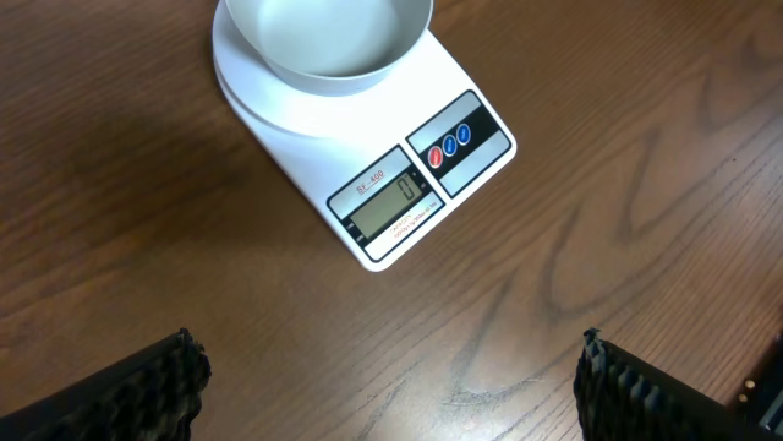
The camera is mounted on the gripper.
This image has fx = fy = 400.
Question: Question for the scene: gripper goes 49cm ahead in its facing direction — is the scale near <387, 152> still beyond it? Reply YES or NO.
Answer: NO

